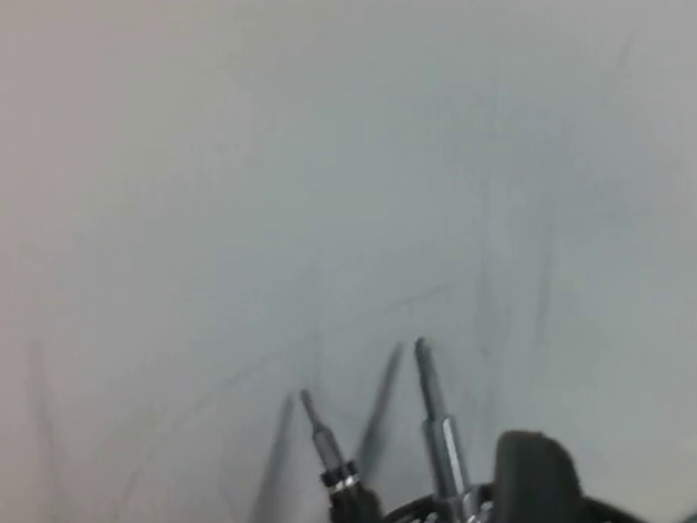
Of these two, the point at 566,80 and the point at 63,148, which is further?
the point at 566,80

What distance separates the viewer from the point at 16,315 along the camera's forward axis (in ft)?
0.527

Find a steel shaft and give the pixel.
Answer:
(443, 446)

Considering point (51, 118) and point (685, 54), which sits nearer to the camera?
point (51, 118)

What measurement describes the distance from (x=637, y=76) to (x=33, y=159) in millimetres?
133

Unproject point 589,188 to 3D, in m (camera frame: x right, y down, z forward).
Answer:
(0.057, -0.017, 0.222)

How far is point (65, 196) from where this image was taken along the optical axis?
156mm

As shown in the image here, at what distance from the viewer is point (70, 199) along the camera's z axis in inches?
6.18

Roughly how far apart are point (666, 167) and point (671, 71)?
0.026 metres

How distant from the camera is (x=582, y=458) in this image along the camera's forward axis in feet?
0.906

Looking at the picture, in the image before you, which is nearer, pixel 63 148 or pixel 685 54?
pixel 63 148

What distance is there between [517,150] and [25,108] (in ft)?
0.338

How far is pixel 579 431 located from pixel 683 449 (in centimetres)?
6.6

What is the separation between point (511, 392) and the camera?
0.794ft

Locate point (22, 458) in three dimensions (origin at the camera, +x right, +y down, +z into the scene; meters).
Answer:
(-0.060, 0.036, 0.171)

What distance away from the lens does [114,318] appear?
0.561 ft

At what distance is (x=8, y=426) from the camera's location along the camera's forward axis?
167 millimetres

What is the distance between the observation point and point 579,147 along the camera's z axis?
8.41 inches
